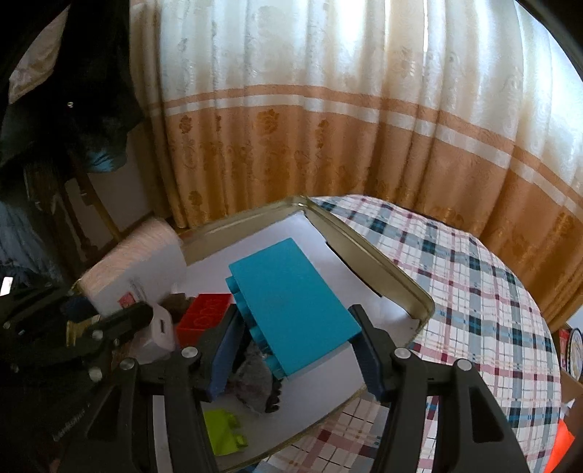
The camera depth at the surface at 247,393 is 11.5 cm.
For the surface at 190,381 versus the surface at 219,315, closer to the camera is the surface at 190,381.
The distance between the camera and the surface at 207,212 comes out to 96.6 cm.
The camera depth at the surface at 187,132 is 72.4 cm.
